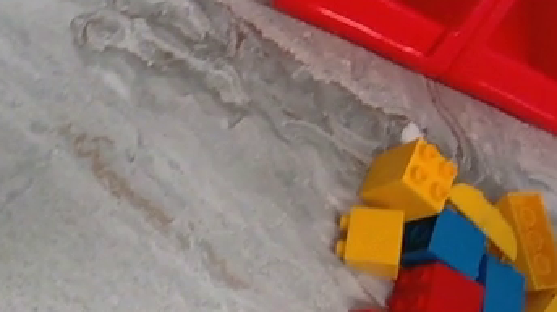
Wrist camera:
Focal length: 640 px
Query: Which way should the wrist camera pan, left or right, to bring the yellow brick at pixel (410,178) to the middle of the image?
Result: Right
Query: Horizontally speaking, is the orange-yellow brick at pixel (539,259) between the yellow brick at pixel (410,178) and the left edge of the image?
Result: No
Query: Where would you grab the orange-yellow brick at pixel (539,259), its right or left side, to pull it out toward the nearest side edge of the image?
Result: Right
